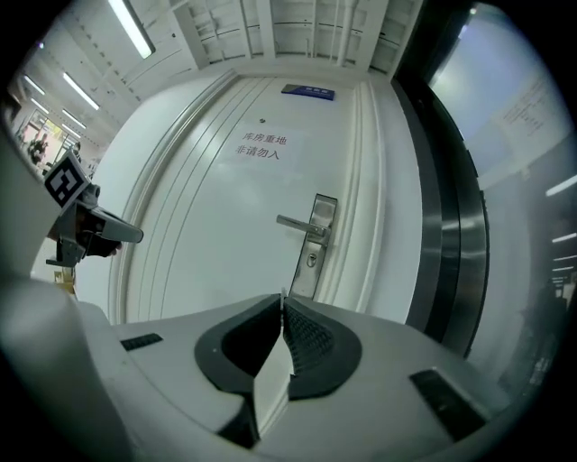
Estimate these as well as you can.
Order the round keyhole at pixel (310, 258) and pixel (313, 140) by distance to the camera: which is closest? It's the round keyhole at pixel (310, 258).
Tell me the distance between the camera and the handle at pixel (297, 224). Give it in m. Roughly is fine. The depth is 0.34m.
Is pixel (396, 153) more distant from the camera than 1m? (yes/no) No.
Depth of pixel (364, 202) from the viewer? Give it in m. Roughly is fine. The depth is 0.37m.
